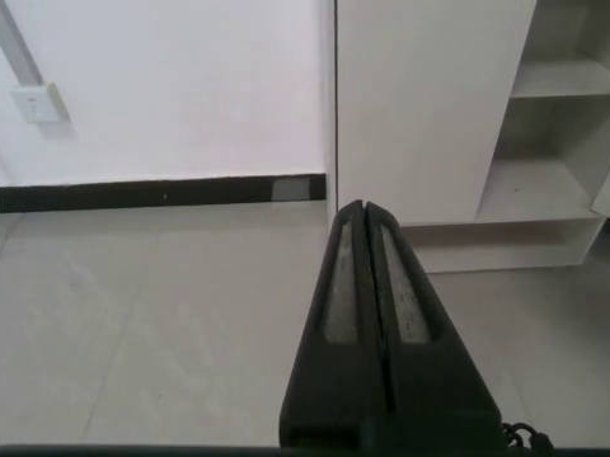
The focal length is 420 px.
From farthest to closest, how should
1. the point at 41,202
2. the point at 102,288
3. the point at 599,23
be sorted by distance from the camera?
the point at 41,202, the point at 102,288, the point at 599,23

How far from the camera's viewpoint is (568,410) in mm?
630

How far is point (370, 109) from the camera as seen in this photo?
61.1cm

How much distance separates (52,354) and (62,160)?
44.2cm

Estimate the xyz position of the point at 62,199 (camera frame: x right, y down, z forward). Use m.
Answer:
(-0.575, -0.068, 1.018)

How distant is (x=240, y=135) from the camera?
0.936m

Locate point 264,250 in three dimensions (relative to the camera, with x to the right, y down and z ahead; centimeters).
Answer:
(-8.8, 4.9, 91.6)

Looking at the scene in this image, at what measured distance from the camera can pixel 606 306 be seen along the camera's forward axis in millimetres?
771

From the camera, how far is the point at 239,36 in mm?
811

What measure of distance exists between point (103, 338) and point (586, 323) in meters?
0.897

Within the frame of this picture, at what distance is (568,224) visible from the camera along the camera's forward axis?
2.726 feet

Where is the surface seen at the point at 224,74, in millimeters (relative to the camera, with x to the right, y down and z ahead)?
(-163, -313, 854)

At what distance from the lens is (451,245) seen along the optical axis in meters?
0.869

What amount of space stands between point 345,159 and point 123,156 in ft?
1.830

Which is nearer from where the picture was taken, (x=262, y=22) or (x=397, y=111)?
(x=397, y=111)

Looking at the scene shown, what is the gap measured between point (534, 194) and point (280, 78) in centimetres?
56.1

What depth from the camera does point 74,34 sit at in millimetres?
805

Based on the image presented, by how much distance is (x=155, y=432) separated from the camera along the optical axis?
63.8cm

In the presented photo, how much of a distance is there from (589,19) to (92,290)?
42.81 inches

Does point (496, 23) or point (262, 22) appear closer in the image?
point (496, 23)

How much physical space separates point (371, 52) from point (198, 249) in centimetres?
56.5

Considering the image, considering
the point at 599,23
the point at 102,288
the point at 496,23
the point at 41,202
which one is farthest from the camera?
the point at 41,202

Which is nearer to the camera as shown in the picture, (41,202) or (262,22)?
(262,22)
